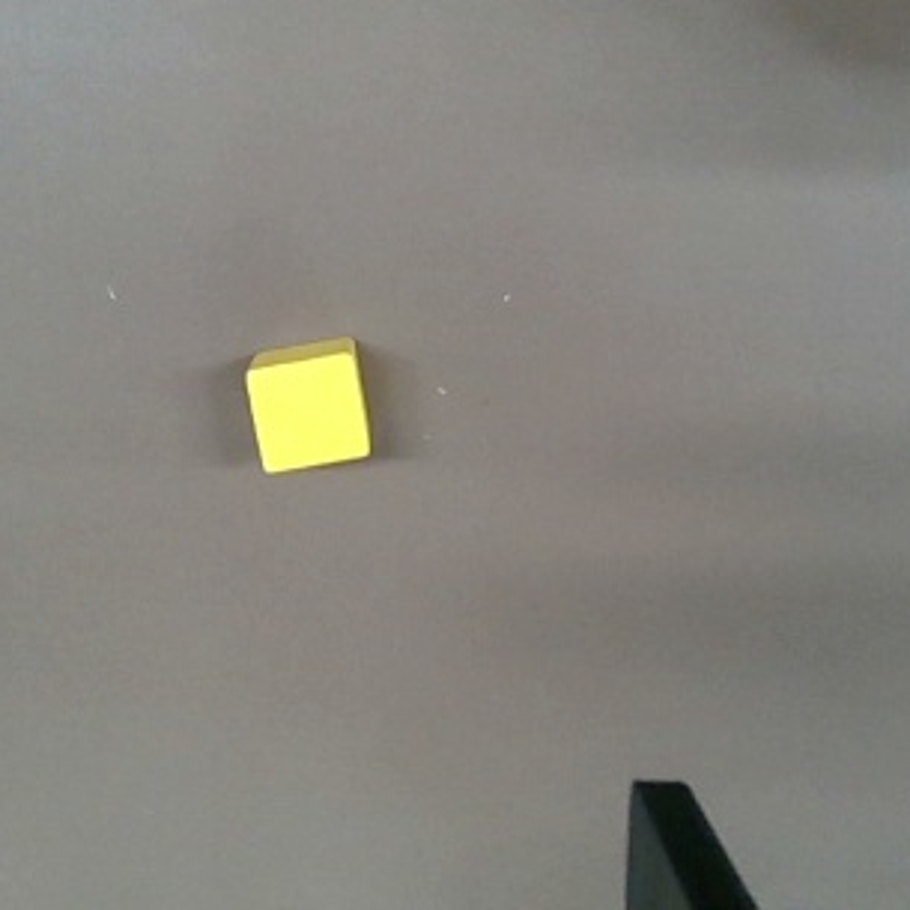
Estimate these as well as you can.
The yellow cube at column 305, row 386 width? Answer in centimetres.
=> Maybe 4.9 centimetres.
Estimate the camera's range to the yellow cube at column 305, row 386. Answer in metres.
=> 0.524 metres.
